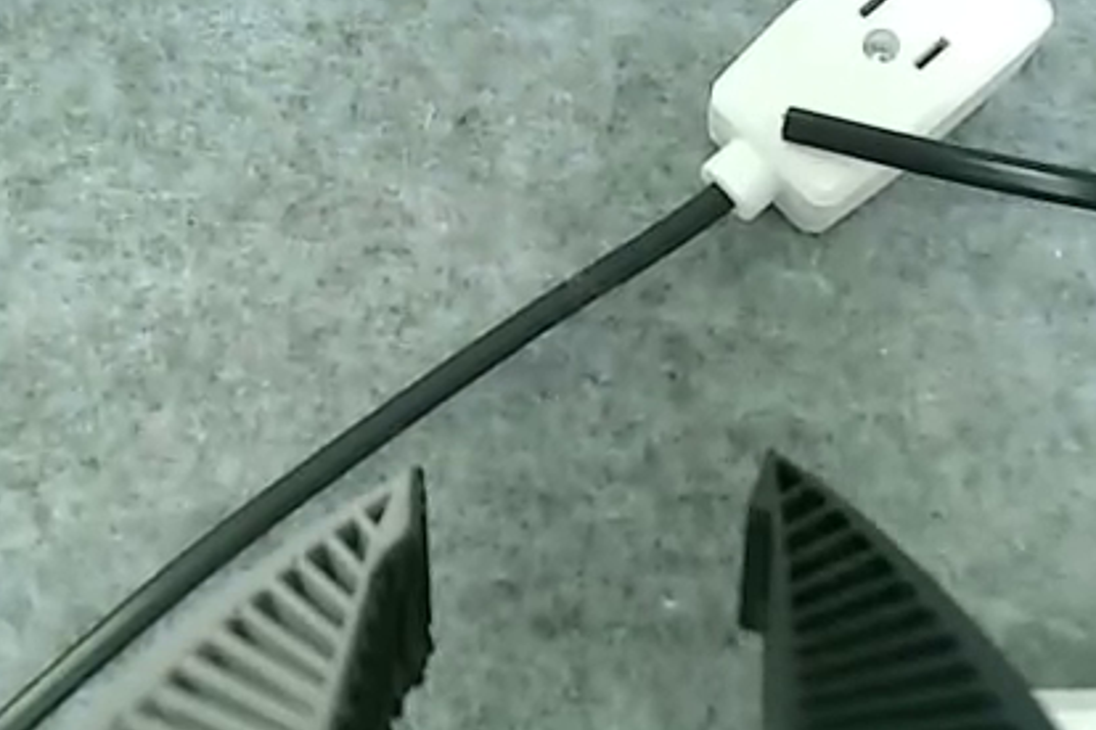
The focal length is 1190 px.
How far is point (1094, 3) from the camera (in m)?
0.219
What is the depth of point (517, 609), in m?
0.173
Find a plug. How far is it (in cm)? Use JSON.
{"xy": [919, 25], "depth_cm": 18.5}
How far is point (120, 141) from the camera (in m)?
0.193
